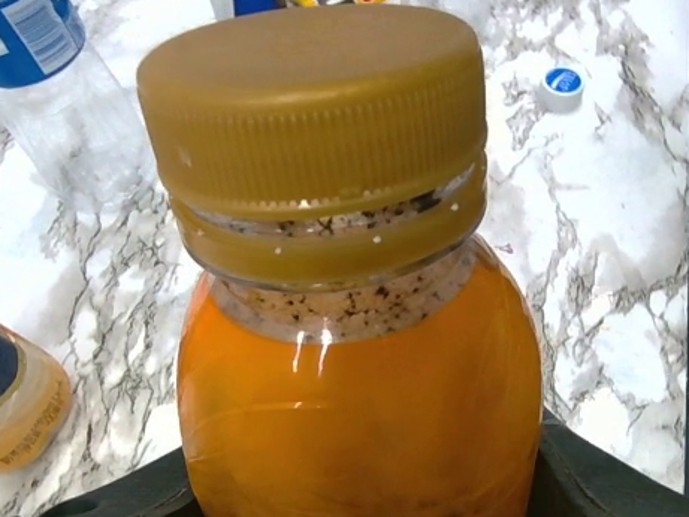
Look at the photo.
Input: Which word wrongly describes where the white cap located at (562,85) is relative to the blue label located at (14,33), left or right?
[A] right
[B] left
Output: B
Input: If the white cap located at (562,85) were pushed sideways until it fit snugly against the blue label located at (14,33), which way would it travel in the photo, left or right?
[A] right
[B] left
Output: B
